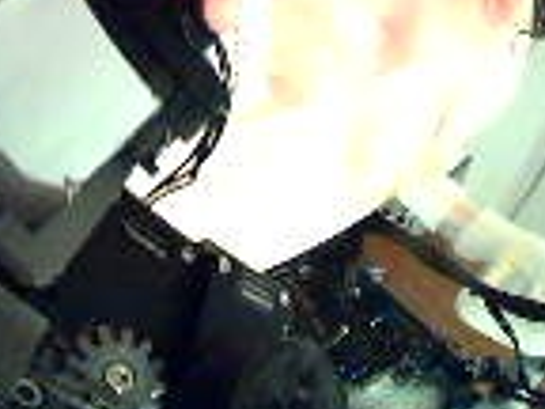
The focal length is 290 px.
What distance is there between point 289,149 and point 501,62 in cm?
44.2

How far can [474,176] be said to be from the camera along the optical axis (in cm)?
139.8

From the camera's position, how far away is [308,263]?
62.9 centimetres

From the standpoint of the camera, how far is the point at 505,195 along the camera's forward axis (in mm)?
1298

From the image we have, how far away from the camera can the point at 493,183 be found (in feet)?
4.33

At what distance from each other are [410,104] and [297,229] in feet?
0.68

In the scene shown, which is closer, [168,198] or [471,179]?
[168,198]

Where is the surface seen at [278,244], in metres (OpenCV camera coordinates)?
(0.007, 0.052, 0.408)

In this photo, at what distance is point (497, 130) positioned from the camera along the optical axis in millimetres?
1100

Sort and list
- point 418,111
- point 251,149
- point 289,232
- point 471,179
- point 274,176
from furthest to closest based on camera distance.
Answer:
point 471,179 > point 289,232 > point 418,111 > point 274,176 > point 251,149

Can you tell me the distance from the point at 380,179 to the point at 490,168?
124.9cm

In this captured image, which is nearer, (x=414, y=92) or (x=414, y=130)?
(x=414, y=92)

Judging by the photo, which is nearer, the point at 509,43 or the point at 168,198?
the point at 168,198

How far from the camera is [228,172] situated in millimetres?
259

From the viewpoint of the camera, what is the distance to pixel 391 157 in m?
0.38

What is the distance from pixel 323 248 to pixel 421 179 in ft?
0.74

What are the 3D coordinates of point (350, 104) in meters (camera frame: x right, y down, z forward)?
(0.074, -0.089, 0.260)

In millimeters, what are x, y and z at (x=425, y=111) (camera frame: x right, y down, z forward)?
(202, -101, 346)

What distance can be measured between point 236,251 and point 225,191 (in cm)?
12.1

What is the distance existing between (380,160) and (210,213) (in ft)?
0.72

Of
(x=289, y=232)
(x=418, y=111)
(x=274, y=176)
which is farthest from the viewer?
(x=289, y=232)

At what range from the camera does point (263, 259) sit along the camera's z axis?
42.3 centimetres

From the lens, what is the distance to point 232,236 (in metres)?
0.34
